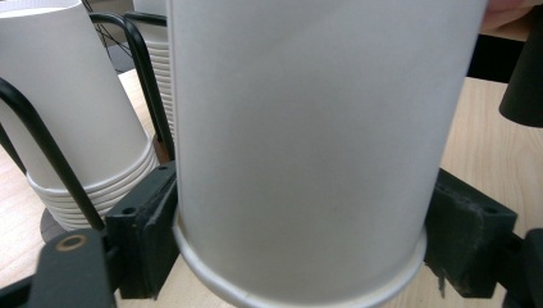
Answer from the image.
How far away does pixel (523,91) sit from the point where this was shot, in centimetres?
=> ~12.1 centimetres.
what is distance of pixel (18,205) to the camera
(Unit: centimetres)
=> ~22.1 centimetres.
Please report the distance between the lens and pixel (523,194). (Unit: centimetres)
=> ~23.5 centimetres.
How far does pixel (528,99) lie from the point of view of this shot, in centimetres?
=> ~12.1 centimetres.
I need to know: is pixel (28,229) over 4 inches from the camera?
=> Yes.
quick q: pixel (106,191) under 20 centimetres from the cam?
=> Yes.
